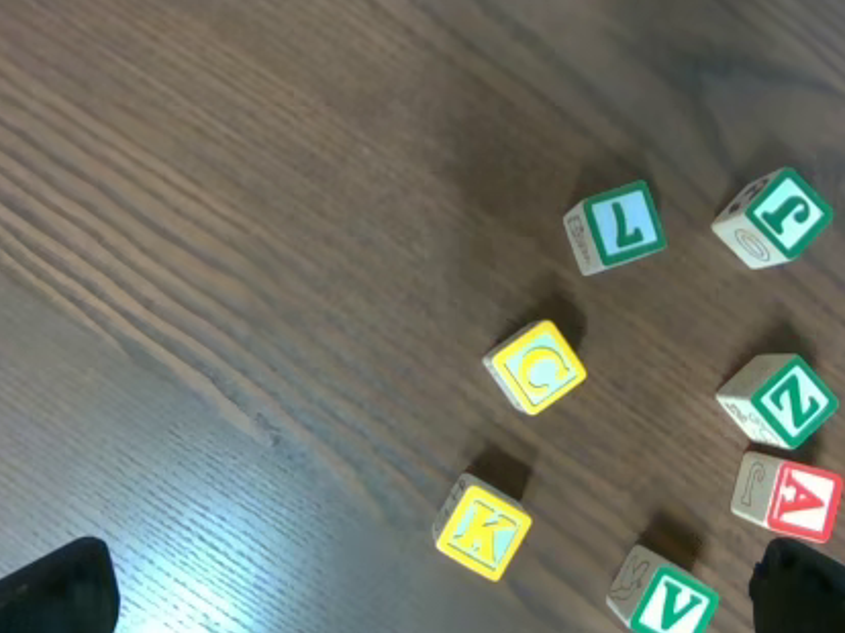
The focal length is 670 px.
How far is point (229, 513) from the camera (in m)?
0.294
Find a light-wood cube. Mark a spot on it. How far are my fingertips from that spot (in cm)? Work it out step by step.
Where the fingertips would meet: pixel (424, 579), depth ≈ 9.5 cm
Light-wood cube: pixel (613, 221), depth ≈ 27.9 cm
Forward = object depth − fingertip depth = 27.9 − 9.5 = 18.4 cm
Right of the fingertips ≈ 7.8 cm
Down from the fingertips ≈ -8.5 cm
Distance = √(forward² + right² + down²) = √(18.4² + 7.8² + (-8.5)²) = 21.7 cm
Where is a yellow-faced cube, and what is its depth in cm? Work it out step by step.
Position in the image: (535, 366)
Edges: (502, 390), (567, 344)
Apparent size = √((567 − 502)² + (390 − 344)²) = 80 px
True size ≈ 3.3 cm
Depth = focal length × true size ÷ apparent size = 670 × 3.3 ÷ 80 = 27.6 cm
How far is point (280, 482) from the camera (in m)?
0.296
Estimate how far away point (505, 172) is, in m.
0.308
